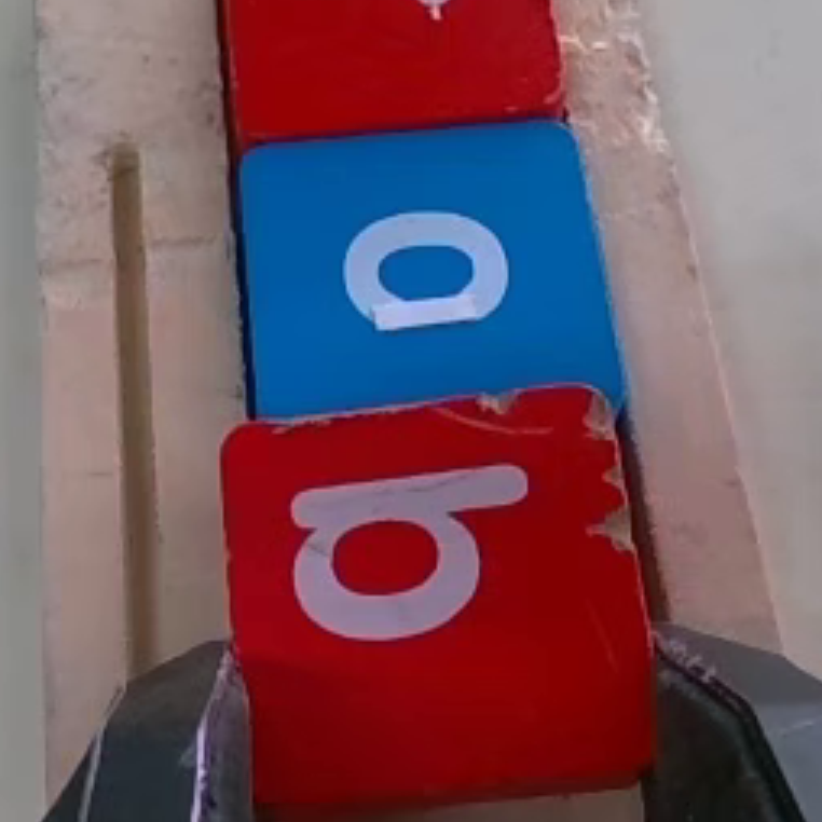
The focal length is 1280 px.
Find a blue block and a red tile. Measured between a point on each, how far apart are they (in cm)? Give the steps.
Blue block: pixel (419, 263), depth ≈ 11.0 cm
Red tile: pixel (432, 564), depth ≈ 9.4 cm
Gap in the image plane ≈ 2.6 cm
Depth gap = 11.0 - 9.4 = 1.6 cm
Distance = √(gap in the image plane² + depth gap²) = √(2.6² + 1.6²) = 3.1 cm
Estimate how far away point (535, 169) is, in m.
0.113
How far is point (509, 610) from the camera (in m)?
0.092
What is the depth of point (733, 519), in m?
0.108
